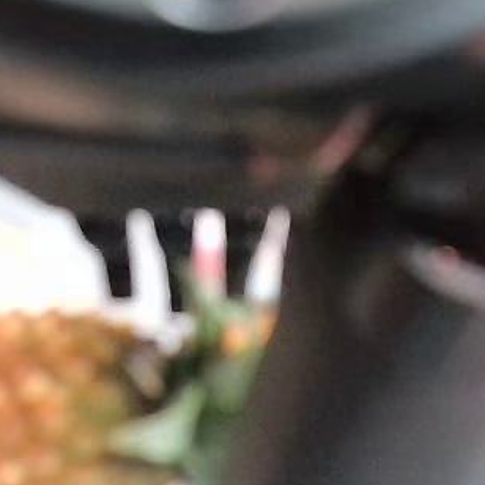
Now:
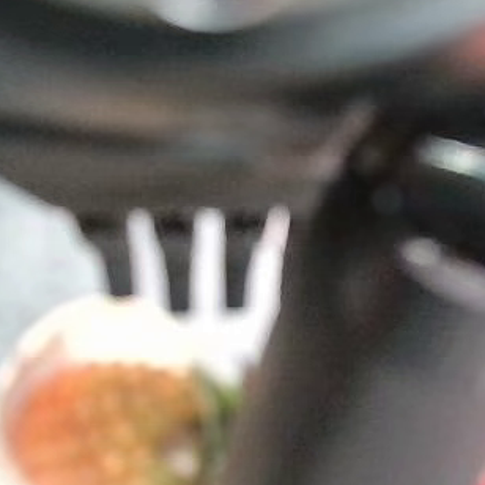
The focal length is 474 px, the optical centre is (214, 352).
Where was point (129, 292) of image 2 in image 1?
on the gripper
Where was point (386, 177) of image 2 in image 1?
on the gripper
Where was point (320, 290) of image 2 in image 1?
on the gripper
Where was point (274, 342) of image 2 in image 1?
on the gripper
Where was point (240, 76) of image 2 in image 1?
on the gripper
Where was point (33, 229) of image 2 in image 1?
out of view
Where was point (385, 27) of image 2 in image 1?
on the gripper
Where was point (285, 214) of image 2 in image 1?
on the gripper
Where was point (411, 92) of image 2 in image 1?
on the gripper
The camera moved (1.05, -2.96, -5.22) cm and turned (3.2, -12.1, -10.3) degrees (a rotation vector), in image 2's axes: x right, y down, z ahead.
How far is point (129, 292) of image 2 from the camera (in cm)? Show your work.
Same point in image 1: it moves with the camera, so can't triangulate
Estimated depth ≈ 14.6 cm
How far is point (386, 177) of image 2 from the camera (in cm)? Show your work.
Same point in image 1: it moves with the camera, so can't triangulate
Estimated depth ≈ 5.3 cm
